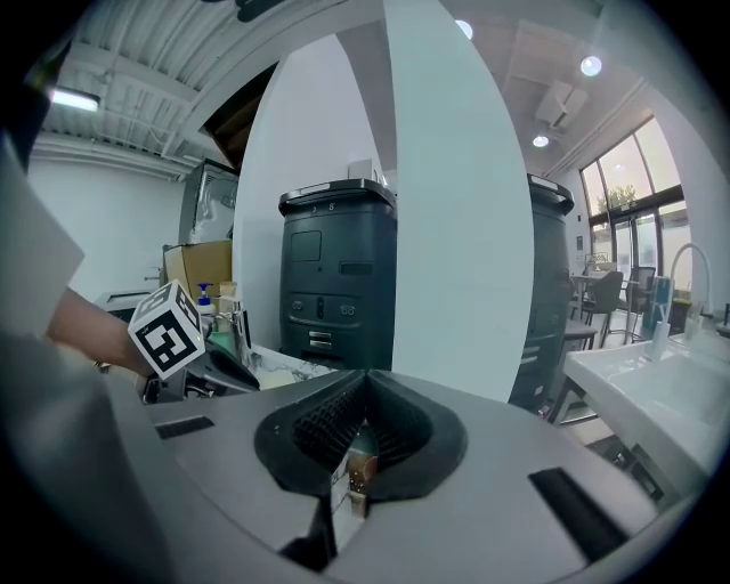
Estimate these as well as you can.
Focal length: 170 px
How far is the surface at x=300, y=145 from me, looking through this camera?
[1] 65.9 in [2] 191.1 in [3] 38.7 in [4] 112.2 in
[3] 38.7 in

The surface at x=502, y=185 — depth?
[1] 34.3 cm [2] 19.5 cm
[2] 19.5 cm

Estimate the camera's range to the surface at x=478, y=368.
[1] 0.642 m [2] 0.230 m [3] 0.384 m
[2] 0.230 m

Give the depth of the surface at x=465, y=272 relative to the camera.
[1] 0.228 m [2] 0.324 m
[1] 0.228 m

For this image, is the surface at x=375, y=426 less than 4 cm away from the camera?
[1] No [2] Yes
[1] No

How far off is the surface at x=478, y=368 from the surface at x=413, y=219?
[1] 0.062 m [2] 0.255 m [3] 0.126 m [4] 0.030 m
[2] 0.255 m

